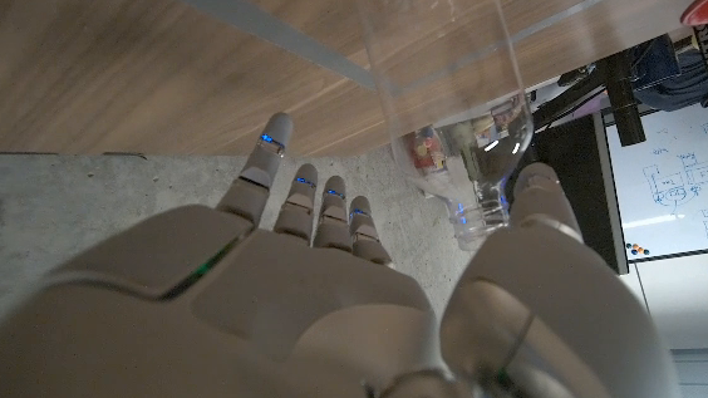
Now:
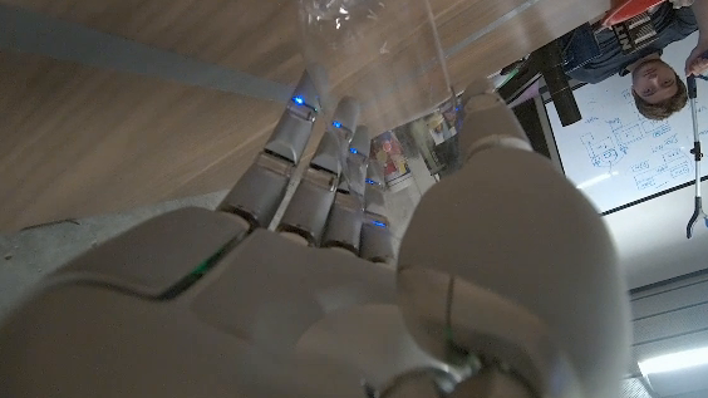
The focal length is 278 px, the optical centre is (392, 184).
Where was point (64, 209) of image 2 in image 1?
[136, 142]
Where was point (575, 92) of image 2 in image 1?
[643, 118]
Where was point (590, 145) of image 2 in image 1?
[654, 178]
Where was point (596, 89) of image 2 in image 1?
[670, 118]
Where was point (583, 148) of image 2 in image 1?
[644, 181]
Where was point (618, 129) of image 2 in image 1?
[691, 166]
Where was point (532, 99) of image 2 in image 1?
[591, 116]
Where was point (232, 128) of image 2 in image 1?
[282, 90]
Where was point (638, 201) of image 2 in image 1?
[705, 251]
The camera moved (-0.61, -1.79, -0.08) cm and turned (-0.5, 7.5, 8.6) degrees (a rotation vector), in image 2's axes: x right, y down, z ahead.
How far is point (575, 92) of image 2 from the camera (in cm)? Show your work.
Match in image 1: (643, 118)
Lens distortion: small
Without the rotation = (643, 118) rotated by (0.5, -7.5, -8.6) degrees = (573, 91)
Disparity in x = 573 − 575 = -2 px, too small to triangulate
Depth ≈ 173.6 cm
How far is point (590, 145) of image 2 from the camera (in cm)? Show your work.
Match in image 1: (654, 178)
Lens distortion: small
Without the rotation = (654, 178) rotated by (0.5, -7.5, -8.6) degrees = (589, 144)
Disparity in x = 589 − 590 = -1 px, too small to triangulate
Depth ≈ 175.2 cm
